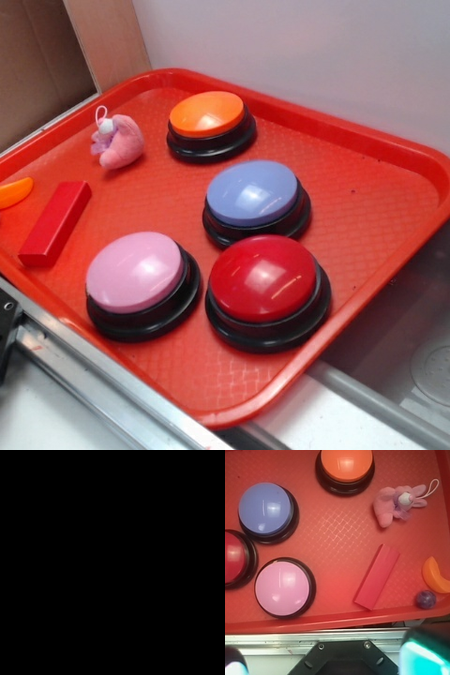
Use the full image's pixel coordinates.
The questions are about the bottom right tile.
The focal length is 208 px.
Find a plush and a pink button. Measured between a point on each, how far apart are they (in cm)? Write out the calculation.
Plush: at (397, 503), depth: about 27.9 cm
Pink button: at (283, 589), depth: about 26.7 cm
Difference in the image plane: about 19.2 cm
Depth difference = 27.9 - 26.7 = 1.2 cm
Total distance = sqrt(difference in the image plane^2 + depth difference^2) = sqrt(19.2^2 + 1.2^2) = 19.2 cm
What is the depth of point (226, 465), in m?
0.304
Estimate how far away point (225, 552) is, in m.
0.268
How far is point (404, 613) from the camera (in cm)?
28.8
